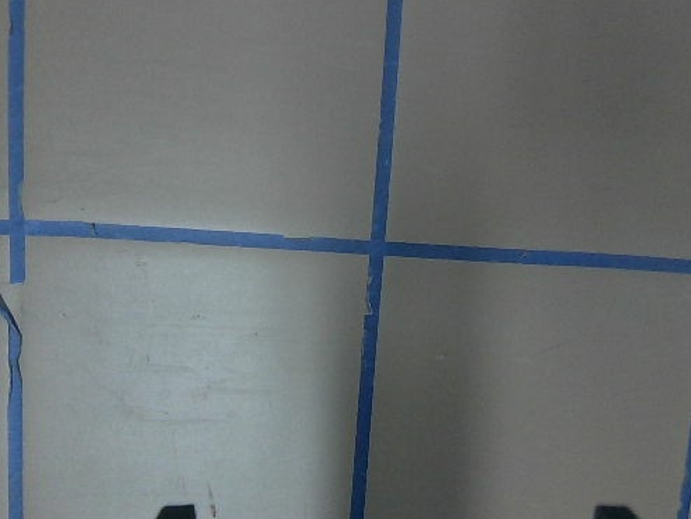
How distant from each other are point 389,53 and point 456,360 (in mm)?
213

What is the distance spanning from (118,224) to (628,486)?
0.407 metres

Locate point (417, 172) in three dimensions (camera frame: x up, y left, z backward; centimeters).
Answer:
(5.8, -4.9, -44.2)

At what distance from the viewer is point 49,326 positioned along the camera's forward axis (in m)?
0.440

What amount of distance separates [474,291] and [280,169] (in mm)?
157

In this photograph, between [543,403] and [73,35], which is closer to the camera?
[73,35]

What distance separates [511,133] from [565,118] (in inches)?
1.50

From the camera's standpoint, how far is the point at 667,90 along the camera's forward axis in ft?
1.457

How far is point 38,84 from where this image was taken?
42.6 cm

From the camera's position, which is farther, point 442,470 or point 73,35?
point 442,470

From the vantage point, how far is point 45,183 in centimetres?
43.2

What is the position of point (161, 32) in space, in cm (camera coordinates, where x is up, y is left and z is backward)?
(14.7, 11.9, -42.6)

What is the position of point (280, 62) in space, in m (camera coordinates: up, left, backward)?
(0.129, 0.043, -0.431)

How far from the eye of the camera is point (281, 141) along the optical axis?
1.428ft

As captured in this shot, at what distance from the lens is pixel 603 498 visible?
0.468 meters

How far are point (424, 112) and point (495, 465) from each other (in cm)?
25.3

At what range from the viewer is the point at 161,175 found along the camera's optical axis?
0.434 meters

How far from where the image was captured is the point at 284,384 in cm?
45.0

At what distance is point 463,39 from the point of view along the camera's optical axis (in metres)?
0.435

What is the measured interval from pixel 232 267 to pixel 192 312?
0.042 meters
